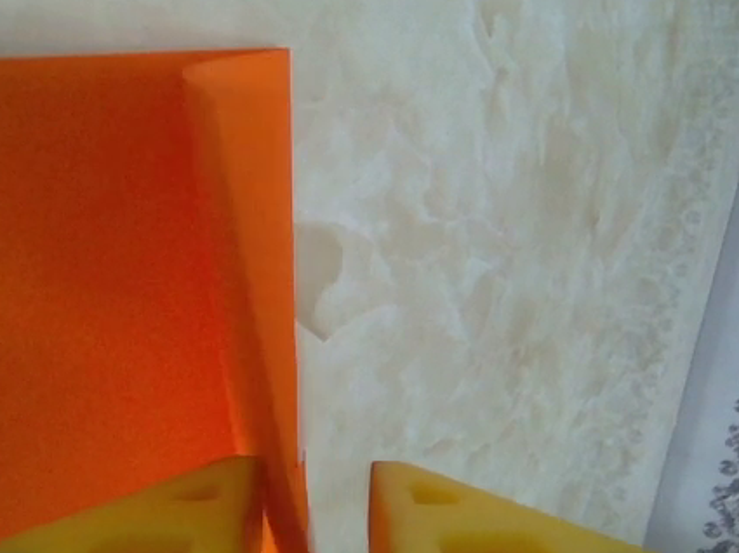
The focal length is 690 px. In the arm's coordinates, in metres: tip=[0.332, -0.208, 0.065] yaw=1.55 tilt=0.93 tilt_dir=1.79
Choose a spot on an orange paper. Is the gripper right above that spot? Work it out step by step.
Orange paper: at (30, 298)
Going straight down, the gripper lands at: (114, 396)
Error right in the image: about -0.011 m
Error up in the image: about 0.022 m
Image right, in the arm's axes = (cos(yaw), sin(yaw)) = (cos(1.55), sin(1.55)) = (0.021, 1.000)
Image up, in the arm's axes = (-sin(yaw), cos(yaw)) = (-1.000, 0.021)
Move = error right * image right + error up * image up = -0.011 * (0.021, 1.000) + 0.022 * (-1.000, 0.021) = (-0.022, -0.011) m
Goal = tip + move = (0.332, -0.208) + (-0.022, -0.011) = (0.310, -0.219) m
Distance to move = sqrt((-0.022)^2 + (-0.011)^2) = 0.025 m
Lined up (within 0.02 m)? 0.025 >= 0.02, so no
